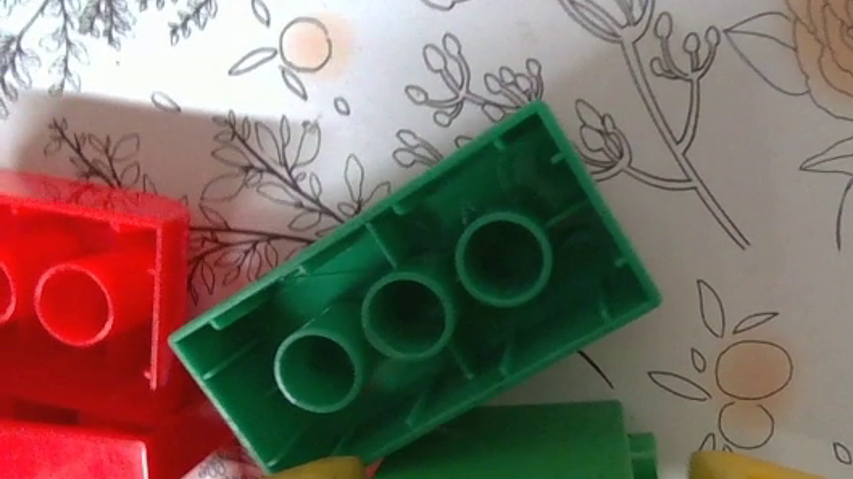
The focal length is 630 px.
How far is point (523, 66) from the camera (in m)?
0.10
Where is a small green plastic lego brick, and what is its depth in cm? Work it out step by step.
Pixel: (495, 263)
Edge pixels: (355, 220), (475, 406)
Apparent span = sqrt((475 - 355)**2 + (406 - 220)**2) = 221 px
Actual span ~ 3.0 cm
Distance from the camera = focal length * actual span / apparent span = 630 * 3.0 / 221 = 8.6 cm
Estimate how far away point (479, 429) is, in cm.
10.4
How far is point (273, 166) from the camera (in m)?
0.11
